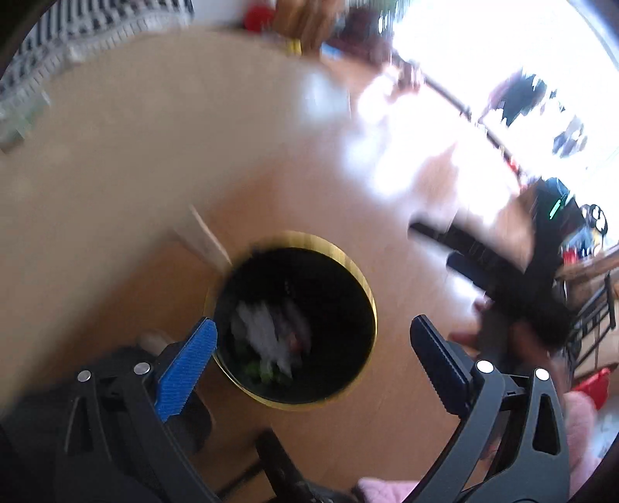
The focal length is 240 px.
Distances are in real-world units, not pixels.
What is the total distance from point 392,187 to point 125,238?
3.257ft

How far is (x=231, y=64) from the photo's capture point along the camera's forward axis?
0.224 m

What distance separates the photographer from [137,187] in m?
0.122

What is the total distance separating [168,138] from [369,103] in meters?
1.502

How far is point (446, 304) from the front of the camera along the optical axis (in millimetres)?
786

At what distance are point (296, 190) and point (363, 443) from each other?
81.3 centimetres

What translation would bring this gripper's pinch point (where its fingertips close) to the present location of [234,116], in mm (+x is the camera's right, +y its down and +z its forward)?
(-66, -151, 46)

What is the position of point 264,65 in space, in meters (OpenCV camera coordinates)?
(-0.061, -0.243, 0.240)

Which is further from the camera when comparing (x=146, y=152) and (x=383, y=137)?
(x=383, y=137)

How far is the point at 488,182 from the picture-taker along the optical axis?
149.2 cm

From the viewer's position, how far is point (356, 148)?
3.223ft

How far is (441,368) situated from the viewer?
0.073 meters

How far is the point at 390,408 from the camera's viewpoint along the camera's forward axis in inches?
22.03

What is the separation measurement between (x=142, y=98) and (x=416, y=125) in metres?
1.690

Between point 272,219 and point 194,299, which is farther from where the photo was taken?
point 272,219

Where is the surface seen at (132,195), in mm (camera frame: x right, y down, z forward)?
(-114, -36, 118)

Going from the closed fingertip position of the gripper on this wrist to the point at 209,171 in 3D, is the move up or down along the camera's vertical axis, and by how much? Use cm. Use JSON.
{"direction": "up", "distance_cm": 8.8}

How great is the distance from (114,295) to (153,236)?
545 mm

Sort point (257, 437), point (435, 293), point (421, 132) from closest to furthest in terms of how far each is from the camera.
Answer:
point (257, 437) < point (435, 293) < point (421, 132)

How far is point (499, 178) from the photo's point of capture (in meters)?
1.714

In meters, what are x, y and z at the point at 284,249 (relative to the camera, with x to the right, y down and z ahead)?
(-0.038, -0.002, 0.345)

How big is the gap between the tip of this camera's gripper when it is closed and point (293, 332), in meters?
0.329

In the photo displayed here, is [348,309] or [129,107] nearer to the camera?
[129,107]

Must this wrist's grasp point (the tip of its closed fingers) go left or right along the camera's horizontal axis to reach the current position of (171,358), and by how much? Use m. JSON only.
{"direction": "left", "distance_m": 0.051}

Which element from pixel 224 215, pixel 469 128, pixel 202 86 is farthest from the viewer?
pixel 469 128

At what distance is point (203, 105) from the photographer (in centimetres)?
17.3

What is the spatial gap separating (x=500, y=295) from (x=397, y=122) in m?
1.505
